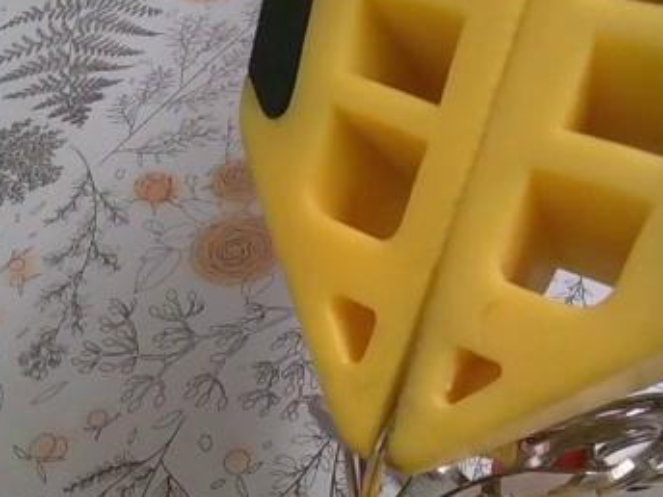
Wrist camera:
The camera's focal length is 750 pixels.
Q: Tell me how far into the scene point (606, 370) sits, measured from the camera. In centimetres, please. Just the number.
A: 6.1
Q: Depth check: is point (110, 436) in front of point (401, 35) from the camera's point of view?
A: No.
Q: Work out how far point (600, 305) is from the camera's viewpoint. In centimetres, please. Just the number.
A: 6.1
Q: What's the depth of point (126, 170) in this frame? In centimetres, please. Just the number.
A: 35.5
Q: Find the distance between point (606, 370) and point (126, 170). In centimetres, please. Just the number.
A: 32.0
Q: Can you tell if point (563, 455) is closer to the camera than point (615, 37)?
A: No.
